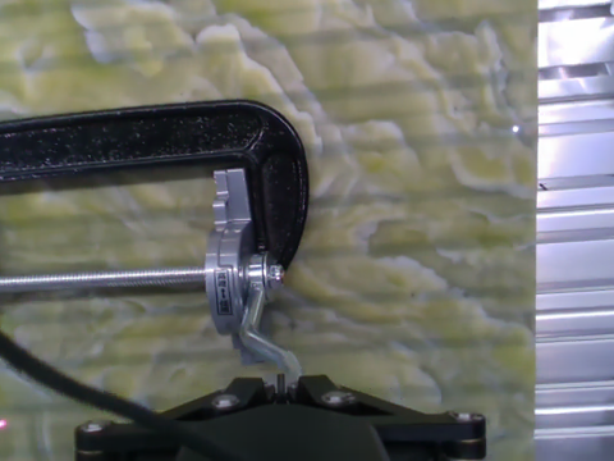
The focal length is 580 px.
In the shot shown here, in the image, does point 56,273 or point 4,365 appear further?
point 4,365

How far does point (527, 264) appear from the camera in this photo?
442 millimetres

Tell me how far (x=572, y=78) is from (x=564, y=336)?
0.19 meters

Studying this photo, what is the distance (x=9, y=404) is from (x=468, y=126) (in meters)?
0.44

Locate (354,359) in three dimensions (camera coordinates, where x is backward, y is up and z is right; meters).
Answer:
(-0.466, -0.103, 0.038)

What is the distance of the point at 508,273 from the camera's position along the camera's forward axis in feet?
1.46

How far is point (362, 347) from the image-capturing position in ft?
1.52

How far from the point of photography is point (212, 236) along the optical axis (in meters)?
0.38

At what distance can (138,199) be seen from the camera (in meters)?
0.45

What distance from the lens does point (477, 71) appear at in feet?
1.36

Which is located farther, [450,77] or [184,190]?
[184,190]

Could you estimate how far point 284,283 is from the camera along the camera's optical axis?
1.493ft

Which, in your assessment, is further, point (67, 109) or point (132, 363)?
point (132, 363)

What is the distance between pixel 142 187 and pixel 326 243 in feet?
0.49

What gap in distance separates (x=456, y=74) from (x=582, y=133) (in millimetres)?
101

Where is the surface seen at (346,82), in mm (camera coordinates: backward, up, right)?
(-421, 108, 28)

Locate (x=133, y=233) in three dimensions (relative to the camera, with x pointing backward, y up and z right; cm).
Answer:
(-45.2, -0.3, -13.7)

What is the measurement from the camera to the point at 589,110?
41.8cm

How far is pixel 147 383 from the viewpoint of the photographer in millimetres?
479

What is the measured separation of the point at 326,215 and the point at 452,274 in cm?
10.6

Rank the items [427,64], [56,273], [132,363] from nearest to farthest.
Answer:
[427,64]
[56,273]
[132,363]

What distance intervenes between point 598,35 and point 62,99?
0.39m

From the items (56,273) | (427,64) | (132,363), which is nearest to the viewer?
(427,64)
